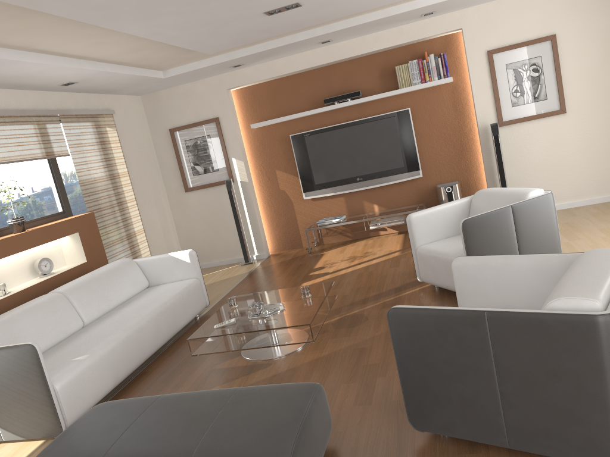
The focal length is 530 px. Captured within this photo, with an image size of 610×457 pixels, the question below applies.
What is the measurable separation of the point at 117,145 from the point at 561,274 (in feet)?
17.7

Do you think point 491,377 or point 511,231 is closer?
point 491,377

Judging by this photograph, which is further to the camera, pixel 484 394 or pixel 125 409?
pixel 125 409

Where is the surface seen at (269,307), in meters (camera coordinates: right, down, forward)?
(-0.27, 0.59, 3.97)

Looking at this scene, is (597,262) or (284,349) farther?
(284,349)

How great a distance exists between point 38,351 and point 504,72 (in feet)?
18.1

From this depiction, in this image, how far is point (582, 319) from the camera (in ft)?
6.11

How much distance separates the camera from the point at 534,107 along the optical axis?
611 centimetres

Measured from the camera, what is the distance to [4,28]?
3.48 m

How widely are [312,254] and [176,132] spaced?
8.20ft

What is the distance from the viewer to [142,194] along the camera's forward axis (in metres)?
6.83

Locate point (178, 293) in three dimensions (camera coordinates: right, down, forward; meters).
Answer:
(-1.14, 0.58, 4.77)

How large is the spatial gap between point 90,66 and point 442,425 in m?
4.33

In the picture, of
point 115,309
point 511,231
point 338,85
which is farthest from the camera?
point 338,85

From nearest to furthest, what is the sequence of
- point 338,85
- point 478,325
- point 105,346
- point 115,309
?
point 478,325
point 105,346
point 115,309
point 338,85

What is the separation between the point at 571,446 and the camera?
201cm

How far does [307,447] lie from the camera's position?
7.13 ft

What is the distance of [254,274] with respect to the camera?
21.3 feet

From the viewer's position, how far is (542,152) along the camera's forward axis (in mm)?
6202

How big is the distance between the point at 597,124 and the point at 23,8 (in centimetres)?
577

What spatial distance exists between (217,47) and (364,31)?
73.9 inches

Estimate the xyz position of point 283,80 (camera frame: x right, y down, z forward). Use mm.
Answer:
(-286, -1950, 6960)

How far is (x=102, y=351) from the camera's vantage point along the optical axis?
364cm
